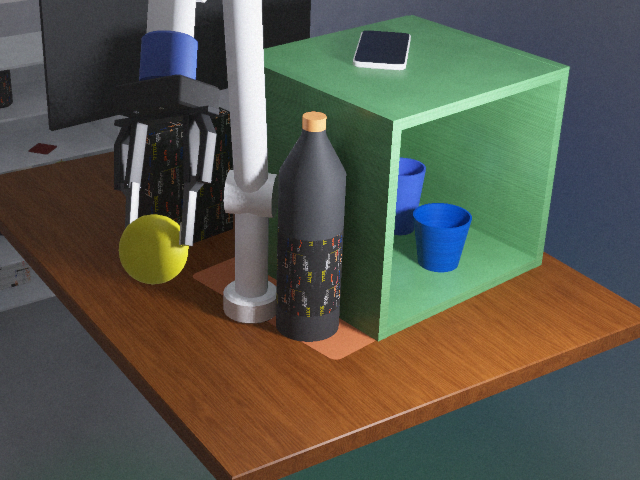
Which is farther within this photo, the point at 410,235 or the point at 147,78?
the point at 410,235

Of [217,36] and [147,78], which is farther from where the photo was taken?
[217,36]

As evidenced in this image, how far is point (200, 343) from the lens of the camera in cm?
153.3

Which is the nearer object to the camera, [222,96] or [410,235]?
[410,235]

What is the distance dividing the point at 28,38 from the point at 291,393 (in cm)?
200.7

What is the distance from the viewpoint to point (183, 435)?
1380 mm

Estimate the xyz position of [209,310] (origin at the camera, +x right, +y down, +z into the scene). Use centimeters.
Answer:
(-15.7, 10.0, 161.0)

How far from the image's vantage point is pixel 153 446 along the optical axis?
2.681m

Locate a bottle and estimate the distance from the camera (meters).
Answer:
(310, 235), 1.470 meters

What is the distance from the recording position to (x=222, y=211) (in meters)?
1.806

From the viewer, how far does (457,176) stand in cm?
182.6

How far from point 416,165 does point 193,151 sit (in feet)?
2.570

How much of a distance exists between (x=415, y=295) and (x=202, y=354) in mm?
328

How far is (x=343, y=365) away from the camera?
149.7cm

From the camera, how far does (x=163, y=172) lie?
1.692 meters

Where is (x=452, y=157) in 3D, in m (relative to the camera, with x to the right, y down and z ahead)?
(0.213, -0.132, 1.822)

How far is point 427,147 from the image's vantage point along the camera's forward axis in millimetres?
1859

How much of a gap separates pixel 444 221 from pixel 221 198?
1.159 feet
